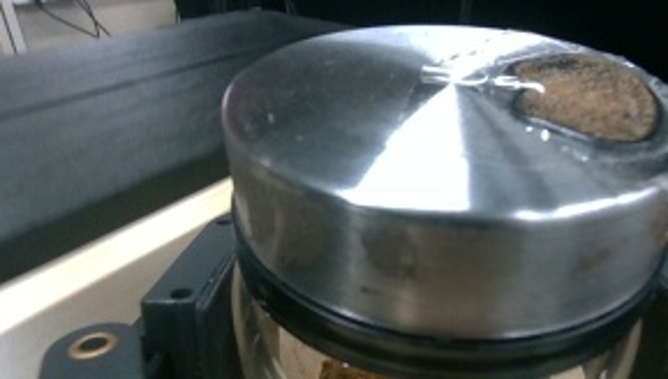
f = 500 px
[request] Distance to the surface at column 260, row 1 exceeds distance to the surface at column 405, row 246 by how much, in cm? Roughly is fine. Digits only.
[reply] 150
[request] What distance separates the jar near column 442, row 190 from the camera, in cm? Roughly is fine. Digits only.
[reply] 5
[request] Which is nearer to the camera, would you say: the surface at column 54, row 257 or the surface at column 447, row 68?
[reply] surface at column 447, row 68
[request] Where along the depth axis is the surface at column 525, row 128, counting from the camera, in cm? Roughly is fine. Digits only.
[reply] 6
